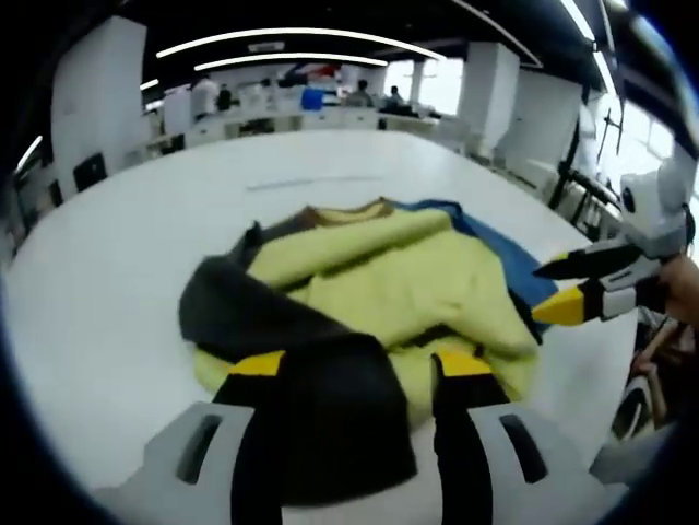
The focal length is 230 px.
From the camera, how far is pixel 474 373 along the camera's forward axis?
0.080 meters

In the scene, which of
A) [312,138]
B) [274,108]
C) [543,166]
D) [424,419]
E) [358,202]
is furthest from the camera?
[274,108]

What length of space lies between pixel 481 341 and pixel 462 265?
0.373 ft

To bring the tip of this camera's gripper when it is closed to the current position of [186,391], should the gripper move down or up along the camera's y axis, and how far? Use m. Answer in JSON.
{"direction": "down", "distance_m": 0.047}

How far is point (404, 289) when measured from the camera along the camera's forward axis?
209 millimetres

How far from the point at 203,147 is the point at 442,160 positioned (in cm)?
89.0

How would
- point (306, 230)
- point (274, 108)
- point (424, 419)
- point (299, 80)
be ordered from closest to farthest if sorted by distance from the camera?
point (424, 419) < point (306, 230) < point (274, 108) < point (299, 80)

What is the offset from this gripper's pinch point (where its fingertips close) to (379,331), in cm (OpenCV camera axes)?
(1.8, 0.4, 3.9)

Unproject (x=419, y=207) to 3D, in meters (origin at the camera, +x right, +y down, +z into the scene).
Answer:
(0.095, -0.076, 0.343)

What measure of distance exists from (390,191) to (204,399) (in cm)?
39.2

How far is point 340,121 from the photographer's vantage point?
2025 millimetres

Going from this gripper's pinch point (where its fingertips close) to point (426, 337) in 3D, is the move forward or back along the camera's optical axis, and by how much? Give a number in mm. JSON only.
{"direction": "forward", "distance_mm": 40}

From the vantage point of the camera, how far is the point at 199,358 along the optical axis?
12.5cm

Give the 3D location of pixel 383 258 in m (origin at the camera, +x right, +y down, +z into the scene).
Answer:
(0.027, 0.002, 0.240)

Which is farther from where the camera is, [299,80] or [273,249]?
[299,80]

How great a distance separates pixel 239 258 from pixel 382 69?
22.483 feet

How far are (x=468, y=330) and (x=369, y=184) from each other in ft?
1.088

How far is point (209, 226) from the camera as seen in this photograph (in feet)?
0.892

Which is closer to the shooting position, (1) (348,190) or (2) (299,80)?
(1) (348,190)

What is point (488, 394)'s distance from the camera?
66 millimetres

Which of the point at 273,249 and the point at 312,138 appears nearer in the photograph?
the point at 273,249

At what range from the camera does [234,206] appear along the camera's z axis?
1.047 feet

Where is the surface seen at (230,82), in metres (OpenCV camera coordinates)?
(-3.238, -4.419, 3.973)

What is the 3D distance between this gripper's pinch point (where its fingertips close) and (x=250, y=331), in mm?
68

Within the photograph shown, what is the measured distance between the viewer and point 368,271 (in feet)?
0.734

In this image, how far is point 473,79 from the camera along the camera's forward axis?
10.412 ft

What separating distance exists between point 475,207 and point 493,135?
404.4 cm
